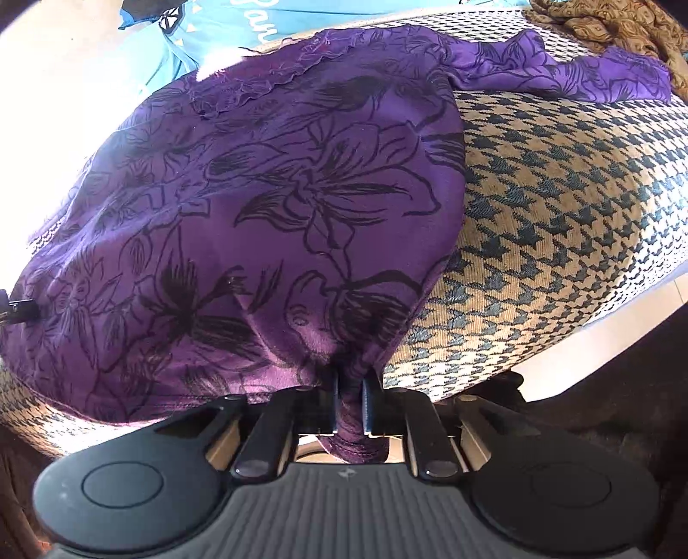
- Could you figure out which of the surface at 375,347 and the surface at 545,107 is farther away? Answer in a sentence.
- Measured from the camera, the farther of the surface at 375,347 and the surface at 545,107 is the surface at 545,107.
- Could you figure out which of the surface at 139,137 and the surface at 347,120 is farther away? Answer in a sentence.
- Measured from the camera, the farther of the surface at 139,137 and the surface at 347,120 is the surface at 139,137.
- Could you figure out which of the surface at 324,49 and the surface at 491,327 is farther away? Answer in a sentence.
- Measured from the camera, the farther of the surface at 324,49 and the surface at 491,327 is the surface at 324,49.
